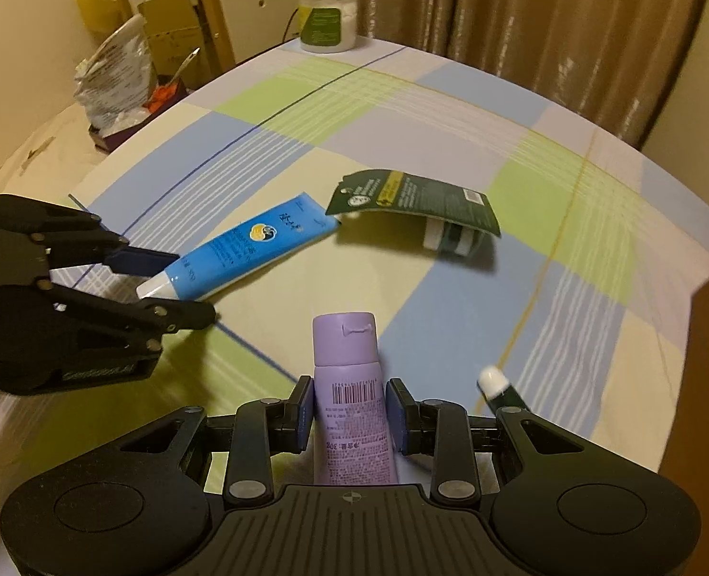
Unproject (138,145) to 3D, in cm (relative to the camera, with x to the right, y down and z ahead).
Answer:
(-23.0, -15.5, 31.0)

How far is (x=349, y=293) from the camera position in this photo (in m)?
0.218

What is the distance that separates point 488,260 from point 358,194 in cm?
9.8

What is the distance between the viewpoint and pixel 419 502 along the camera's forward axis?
5.4 centimetres

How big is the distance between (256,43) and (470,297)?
1.037 meters

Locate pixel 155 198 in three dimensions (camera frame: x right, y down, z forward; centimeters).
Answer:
(-16.9, -7.8, 26.5)

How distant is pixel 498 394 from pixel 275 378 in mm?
122

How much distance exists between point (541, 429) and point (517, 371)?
0.414 ft

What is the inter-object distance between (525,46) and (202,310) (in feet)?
4.497

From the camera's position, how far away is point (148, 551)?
36 millimetres

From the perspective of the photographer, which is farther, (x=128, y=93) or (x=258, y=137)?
(x=128, y=93)

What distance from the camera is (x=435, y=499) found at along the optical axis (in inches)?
2.17

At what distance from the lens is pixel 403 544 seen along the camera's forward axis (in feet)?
0.143

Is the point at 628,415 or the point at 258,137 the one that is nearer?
the point at 628,415

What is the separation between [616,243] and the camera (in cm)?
24.7

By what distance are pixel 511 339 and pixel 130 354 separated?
0.668 ft

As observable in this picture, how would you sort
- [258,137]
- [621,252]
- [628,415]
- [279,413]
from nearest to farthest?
[279,413] → [628,415] → [621,252] → [258,137]

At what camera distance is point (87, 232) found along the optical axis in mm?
161

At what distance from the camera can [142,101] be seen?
2.572 feet

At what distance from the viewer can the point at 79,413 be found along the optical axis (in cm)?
16.8

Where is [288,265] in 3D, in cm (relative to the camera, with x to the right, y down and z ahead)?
(-4.2, -1.4, 22.8)

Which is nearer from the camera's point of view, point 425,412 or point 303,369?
point 425,412

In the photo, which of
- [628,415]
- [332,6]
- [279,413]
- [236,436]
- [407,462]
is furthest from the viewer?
[332,6]
